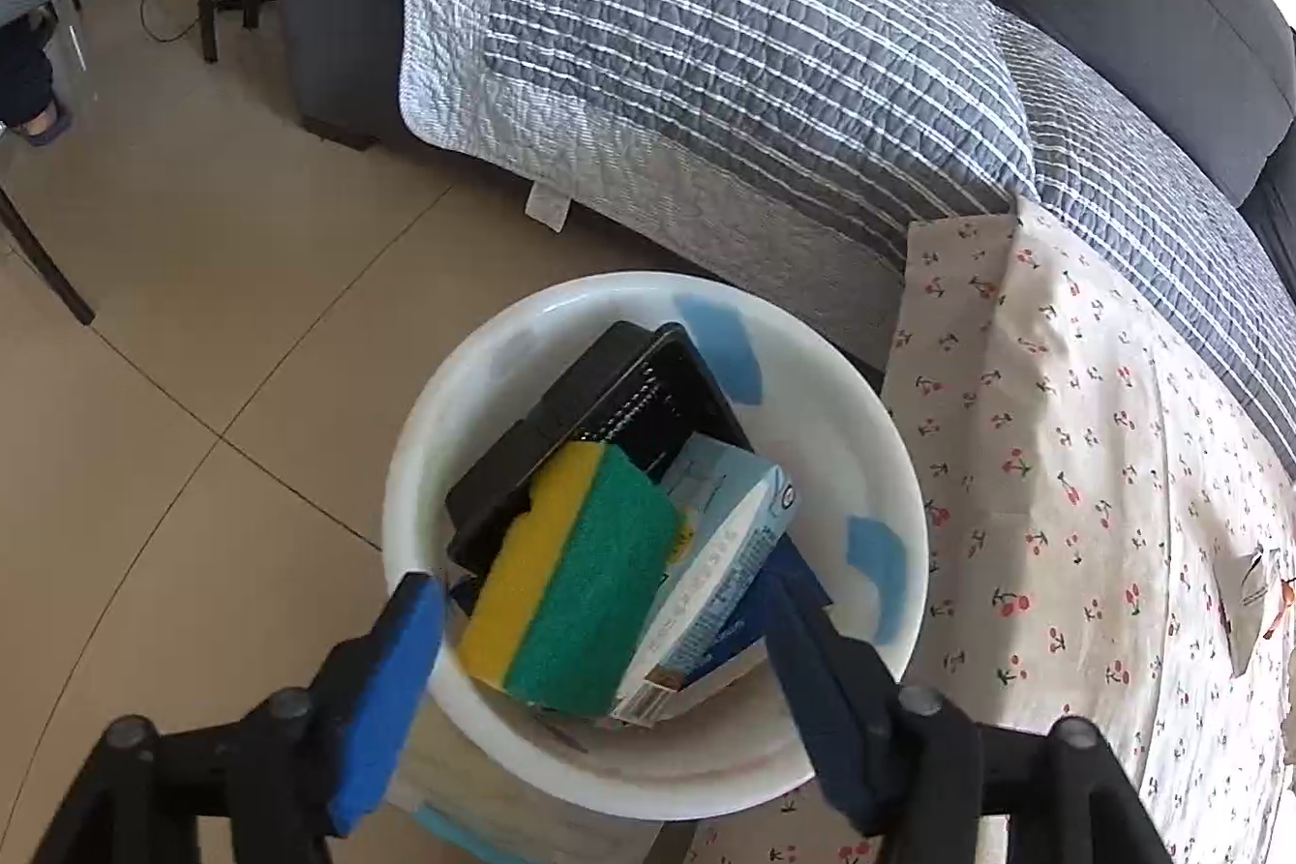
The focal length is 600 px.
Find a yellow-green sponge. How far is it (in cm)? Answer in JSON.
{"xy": [576, 574], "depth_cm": 18.2}
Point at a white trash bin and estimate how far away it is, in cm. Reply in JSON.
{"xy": [807, 412], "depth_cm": 23.7}
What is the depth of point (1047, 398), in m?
0.236
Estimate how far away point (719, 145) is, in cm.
42.3
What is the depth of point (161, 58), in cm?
74.0
